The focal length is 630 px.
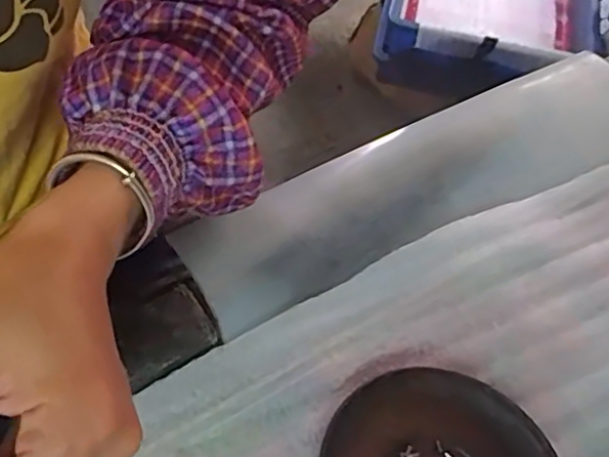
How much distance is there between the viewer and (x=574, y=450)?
1.162ft

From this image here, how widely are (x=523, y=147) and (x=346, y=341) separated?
0.19m

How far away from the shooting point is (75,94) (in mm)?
274

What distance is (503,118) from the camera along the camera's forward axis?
45.1 cm

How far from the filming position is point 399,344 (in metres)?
0.35

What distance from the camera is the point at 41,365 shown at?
0.18 meters

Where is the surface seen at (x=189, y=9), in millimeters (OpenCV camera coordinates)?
(-57, -105, 289)

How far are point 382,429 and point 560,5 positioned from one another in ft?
3.11

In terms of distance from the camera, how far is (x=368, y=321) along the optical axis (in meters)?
0.35

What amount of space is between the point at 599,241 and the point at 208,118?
265 millimetres

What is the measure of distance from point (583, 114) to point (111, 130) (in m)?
0.34

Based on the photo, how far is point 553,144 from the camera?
17.24 inches

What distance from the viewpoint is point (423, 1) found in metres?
1.07

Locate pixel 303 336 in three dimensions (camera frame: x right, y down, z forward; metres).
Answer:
(-0.004, 0.056, 0.337)

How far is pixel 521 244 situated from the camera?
39.2 cm

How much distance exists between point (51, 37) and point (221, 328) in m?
0.17

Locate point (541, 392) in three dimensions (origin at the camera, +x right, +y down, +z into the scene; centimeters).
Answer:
(12.0, 8.5, 36.2)
